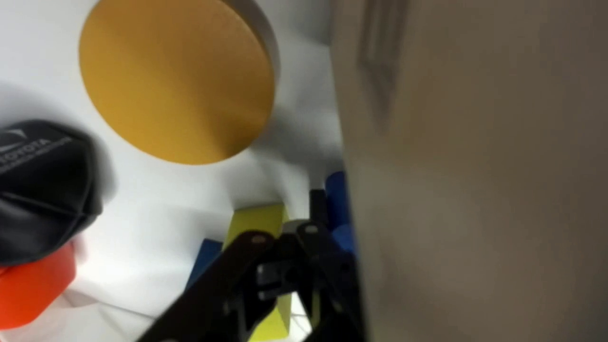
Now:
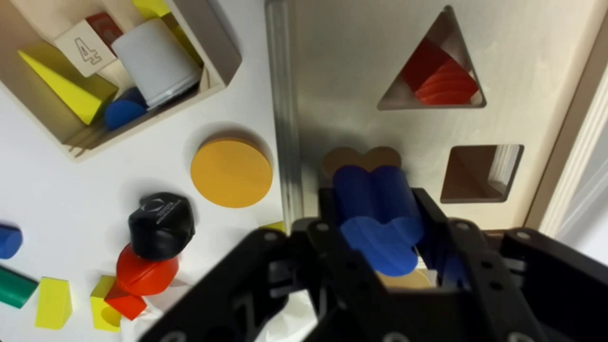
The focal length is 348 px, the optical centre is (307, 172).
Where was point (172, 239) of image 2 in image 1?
[32, 221]
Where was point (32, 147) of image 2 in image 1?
out of view
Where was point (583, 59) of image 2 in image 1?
out of view
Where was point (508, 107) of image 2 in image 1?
out of view
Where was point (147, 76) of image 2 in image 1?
out of view
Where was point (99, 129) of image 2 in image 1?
out of view
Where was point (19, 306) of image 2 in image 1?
out of view
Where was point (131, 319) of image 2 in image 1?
out of view
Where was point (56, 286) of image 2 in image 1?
out of view
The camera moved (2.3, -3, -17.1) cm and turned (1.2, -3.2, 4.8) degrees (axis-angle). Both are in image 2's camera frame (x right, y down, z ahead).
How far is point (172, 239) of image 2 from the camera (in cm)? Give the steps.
Same point in image 1: (32, 221)
Lens distortion: small
With the camera's turn undone = (32, 221) rotated by (-1.2, 3.2, -4.8) degrees = (66, 248)
Disparity in x = 66 − 172 = -106 px
Pixels from centre = 66 − 307 = -241 px
Depth = (focal length × move right − pixels from centre × move ahead) / disparity = (348 × 2.3 − (-241) × (-17.1)) / (-106) = (800.4 − 4121.1) / (-106) = -3320.7 / (-106) = 31.3 cm
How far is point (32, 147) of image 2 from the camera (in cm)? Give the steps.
Same point in image 1: out of view, so can't triangulate
Estimated depth ≈ 30.8 cm
